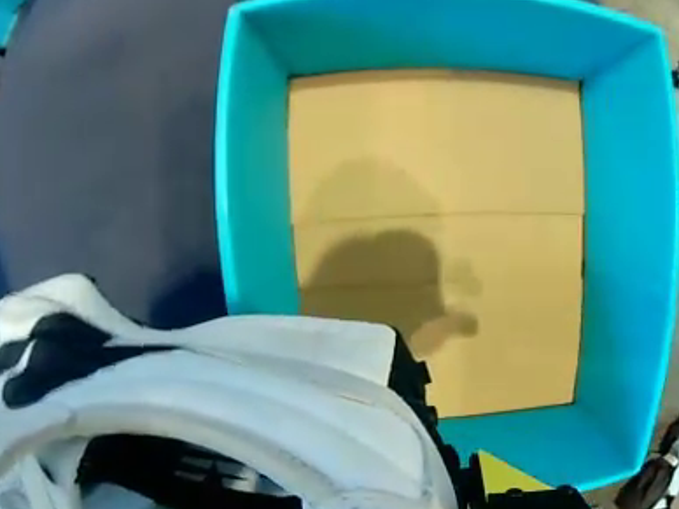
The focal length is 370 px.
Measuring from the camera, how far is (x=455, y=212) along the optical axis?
1.062 ft

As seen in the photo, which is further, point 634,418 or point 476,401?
point 476,401

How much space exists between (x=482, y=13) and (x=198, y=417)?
271mm

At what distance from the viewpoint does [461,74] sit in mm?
309

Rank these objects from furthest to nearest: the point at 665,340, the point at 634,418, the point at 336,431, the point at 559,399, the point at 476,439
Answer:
the point at 559,399 → the point at 476,439 → the point at 634,418 → the point at 665,340 → the point at 336,431

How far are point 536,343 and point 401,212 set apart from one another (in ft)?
0.62

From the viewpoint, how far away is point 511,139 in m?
0.31

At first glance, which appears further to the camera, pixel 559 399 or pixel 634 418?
pixel 559 399

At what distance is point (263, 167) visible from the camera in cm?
27.2

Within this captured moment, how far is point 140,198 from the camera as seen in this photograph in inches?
14.62

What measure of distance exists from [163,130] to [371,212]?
0.25 meters

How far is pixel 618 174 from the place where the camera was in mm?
240

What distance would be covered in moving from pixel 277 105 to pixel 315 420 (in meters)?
0.28

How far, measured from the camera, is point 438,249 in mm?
330

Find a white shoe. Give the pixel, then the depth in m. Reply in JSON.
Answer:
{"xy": [214, 411], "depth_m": 0.078}

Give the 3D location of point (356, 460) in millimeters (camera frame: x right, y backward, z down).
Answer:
(1, -69, 43)

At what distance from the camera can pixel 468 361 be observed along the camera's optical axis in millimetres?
337

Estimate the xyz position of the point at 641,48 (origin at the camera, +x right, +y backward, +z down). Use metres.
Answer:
(0.208, -0.181, -0.178)
